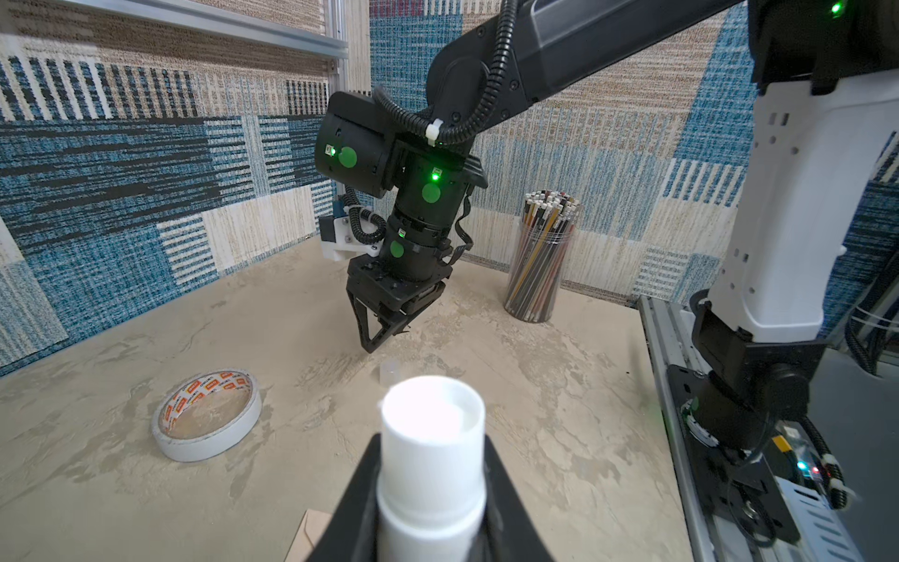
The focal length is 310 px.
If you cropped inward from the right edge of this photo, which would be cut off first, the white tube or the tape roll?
the white tube
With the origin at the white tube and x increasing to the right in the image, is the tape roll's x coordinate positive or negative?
negative
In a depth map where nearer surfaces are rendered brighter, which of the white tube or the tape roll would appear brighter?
the white tube
